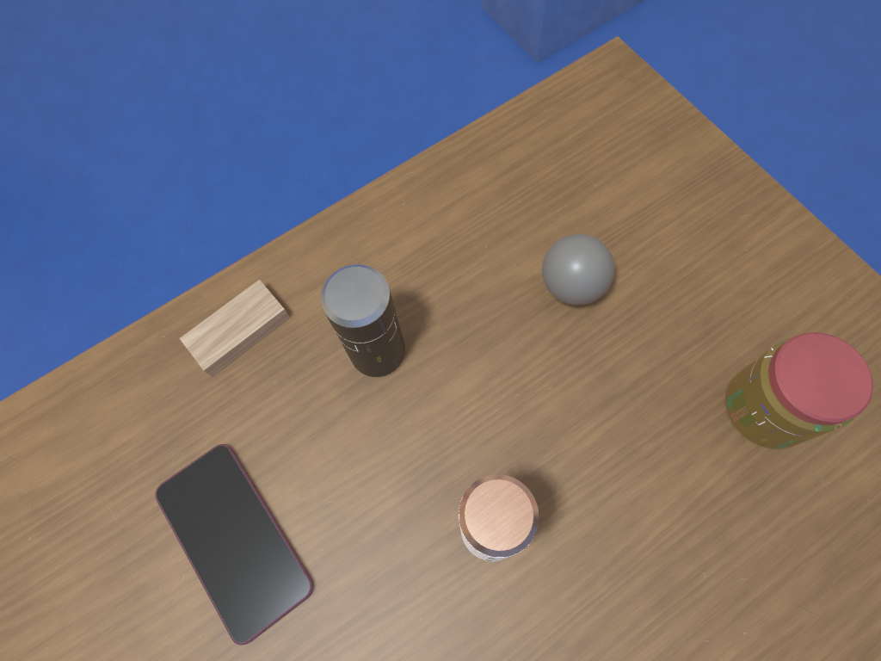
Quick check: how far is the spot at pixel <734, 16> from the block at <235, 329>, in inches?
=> about 59.8 inches
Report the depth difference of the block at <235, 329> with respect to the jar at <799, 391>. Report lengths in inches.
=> about 4.8 inches
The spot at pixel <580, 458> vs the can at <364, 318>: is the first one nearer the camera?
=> no
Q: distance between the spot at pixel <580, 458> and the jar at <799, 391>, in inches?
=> about 7.2 inches
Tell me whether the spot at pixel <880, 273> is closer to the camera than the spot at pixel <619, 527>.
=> no
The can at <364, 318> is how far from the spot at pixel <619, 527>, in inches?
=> about 11.1 inches
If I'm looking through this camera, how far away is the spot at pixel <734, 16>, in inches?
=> about 59.8 inches
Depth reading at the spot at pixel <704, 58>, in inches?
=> about 58.1 inches
